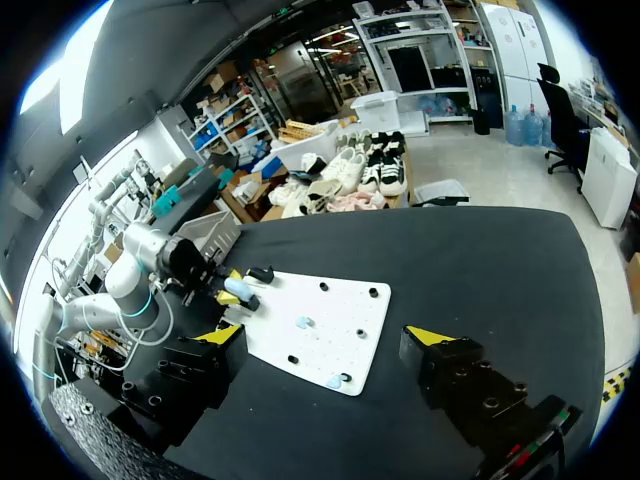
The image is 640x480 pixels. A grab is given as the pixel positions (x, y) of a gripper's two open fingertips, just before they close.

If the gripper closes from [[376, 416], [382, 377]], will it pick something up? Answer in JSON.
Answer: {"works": false, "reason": "misses"}

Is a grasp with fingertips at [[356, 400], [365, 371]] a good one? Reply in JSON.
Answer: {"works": false, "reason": "misses"}

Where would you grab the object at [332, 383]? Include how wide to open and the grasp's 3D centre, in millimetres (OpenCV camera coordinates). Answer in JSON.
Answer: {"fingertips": [[335, 397], [345, 369]], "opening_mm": 37, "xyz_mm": [19, 156, 213]}

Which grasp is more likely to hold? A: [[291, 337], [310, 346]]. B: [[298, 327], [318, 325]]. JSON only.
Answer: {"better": "B", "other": "misses"}

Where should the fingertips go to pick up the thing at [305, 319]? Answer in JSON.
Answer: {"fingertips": [[293, 326], [324, 325]]}

